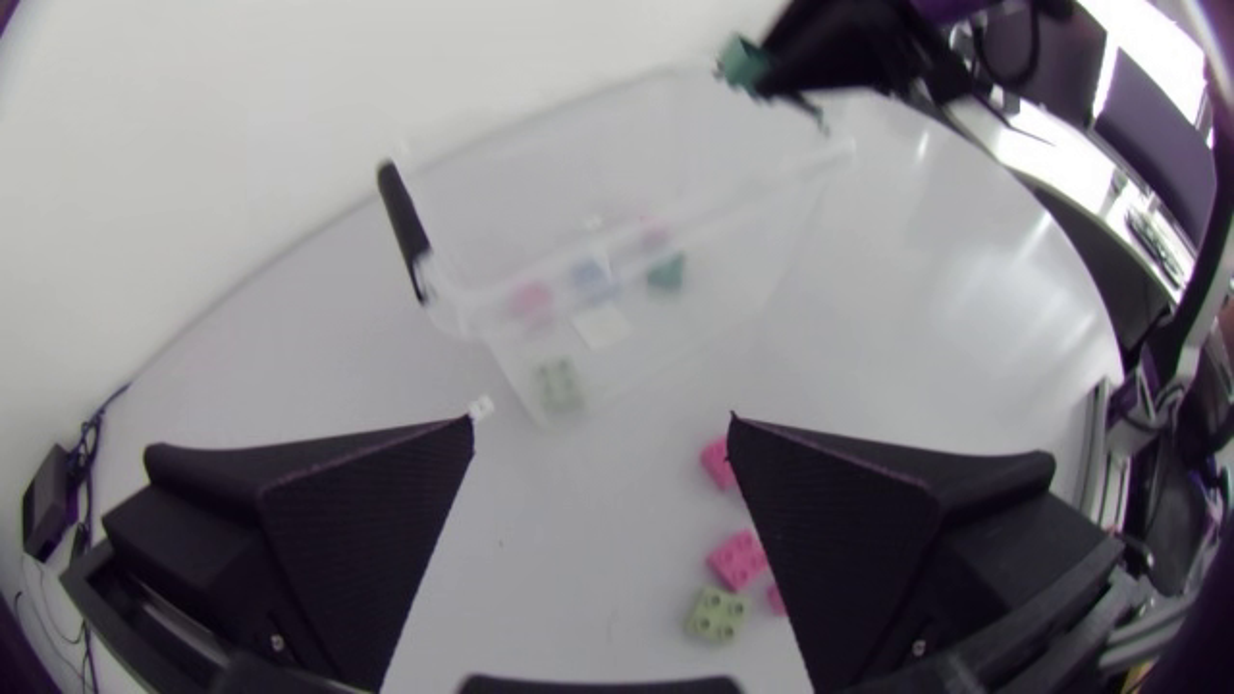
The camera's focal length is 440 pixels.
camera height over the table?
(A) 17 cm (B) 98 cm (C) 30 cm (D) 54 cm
(C) 30 cm
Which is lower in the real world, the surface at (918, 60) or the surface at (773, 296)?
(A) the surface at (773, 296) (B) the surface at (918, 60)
(A) the surface at (773, 296)
